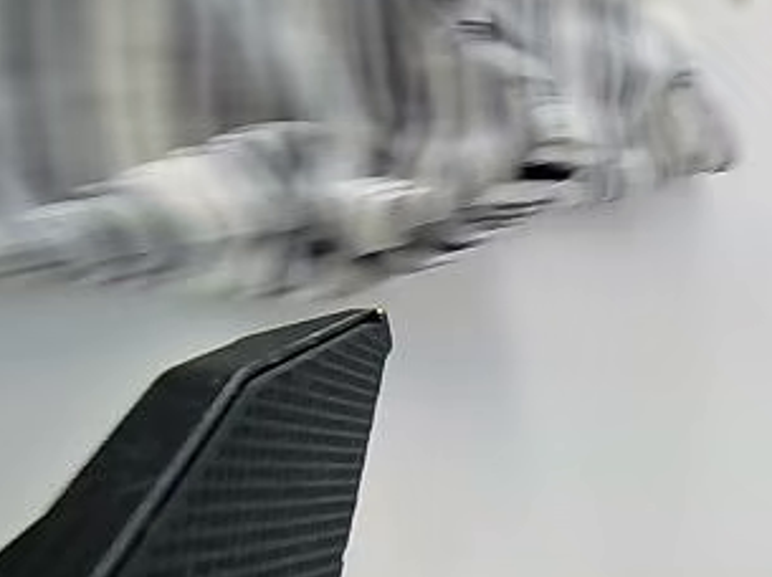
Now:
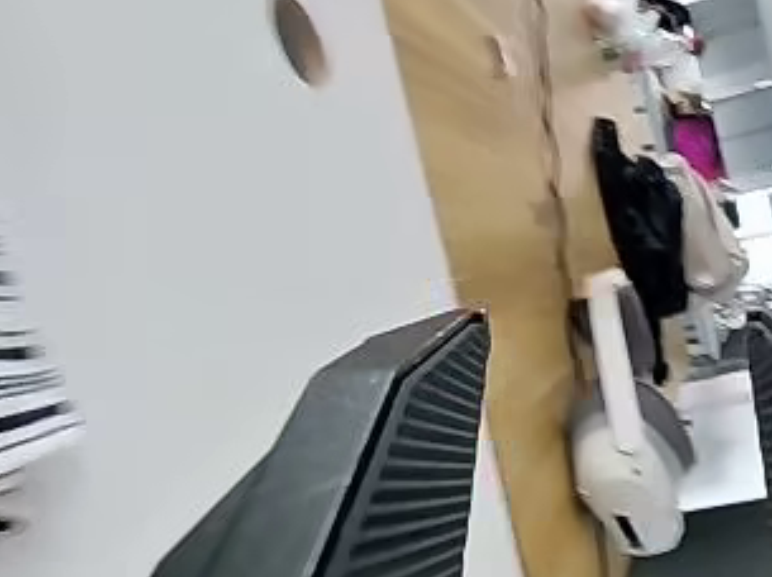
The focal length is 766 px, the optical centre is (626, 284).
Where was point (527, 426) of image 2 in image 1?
out of view
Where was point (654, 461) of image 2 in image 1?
out of view
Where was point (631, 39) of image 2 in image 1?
out of view
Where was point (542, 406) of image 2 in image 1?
out of view
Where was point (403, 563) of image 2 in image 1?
on the gripper
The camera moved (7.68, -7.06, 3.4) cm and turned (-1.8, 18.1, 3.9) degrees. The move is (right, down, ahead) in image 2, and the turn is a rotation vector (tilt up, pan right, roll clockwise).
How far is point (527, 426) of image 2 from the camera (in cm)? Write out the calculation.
Match in image 1: out of view, so can't triangulate
Estimated depth ≈ 62.5 cm
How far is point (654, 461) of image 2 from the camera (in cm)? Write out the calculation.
Match in image 1: out of view, so can't triangulate
Estimated depth ≈ 67.8 cm
